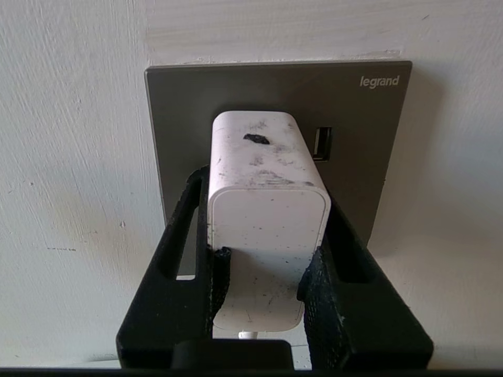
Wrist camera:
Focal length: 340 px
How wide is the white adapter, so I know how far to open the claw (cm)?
3.1

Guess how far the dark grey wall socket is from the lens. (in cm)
12.7

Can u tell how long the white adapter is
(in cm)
7.7

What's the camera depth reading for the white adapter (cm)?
8.9

